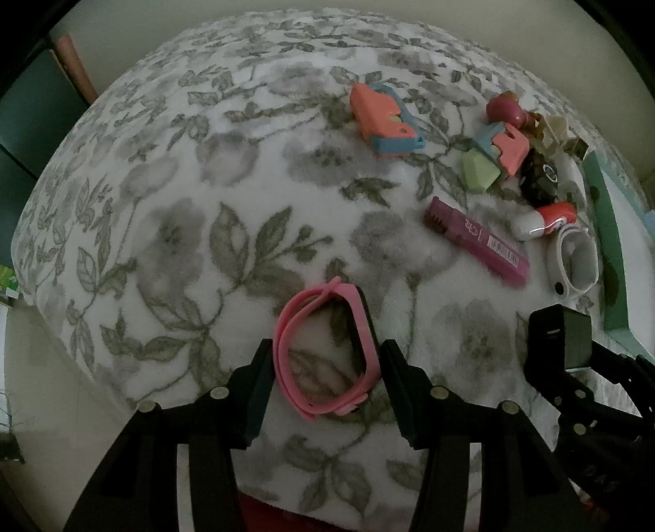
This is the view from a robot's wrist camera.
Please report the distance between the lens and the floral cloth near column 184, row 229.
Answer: 14.3 centimeters, roughly.
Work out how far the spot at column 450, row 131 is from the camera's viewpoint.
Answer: I'd say 16.5 centimeters.
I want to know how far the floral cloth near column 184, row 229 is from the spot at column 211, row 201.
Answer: About 2.5 centimeters.
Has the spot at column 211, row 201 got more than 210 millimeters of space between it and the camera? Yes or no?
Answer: No
